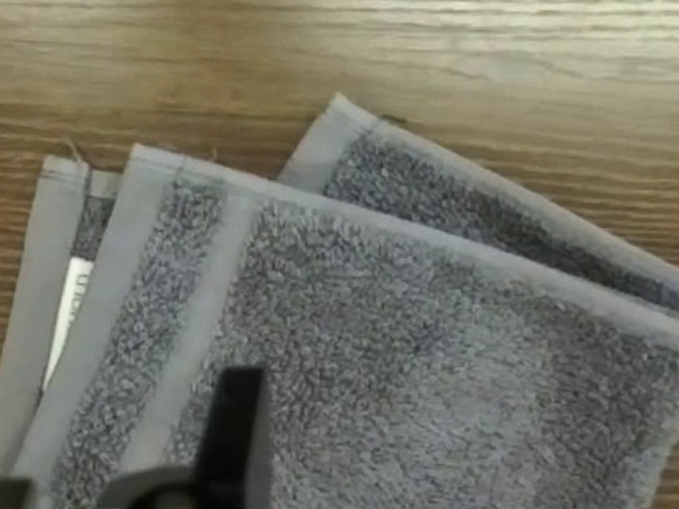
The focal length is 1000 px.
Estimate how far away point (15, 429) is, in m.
0.30
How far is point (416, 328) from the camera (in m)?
0.29
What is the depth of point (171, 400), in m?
0.29
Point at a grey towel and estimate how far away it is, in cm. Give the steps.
Pixel: (487, 382)
Opposite edges: (74, 332), (651, 497)
Size in the image = sqrt((651 - 74)**2 + (497 - 332)**2) = 600 px
Actual size ~ 17.5 cm
Depth = focal length * actual size / size in the image = 1000 * 17.5 / 600 = 29.2 cm
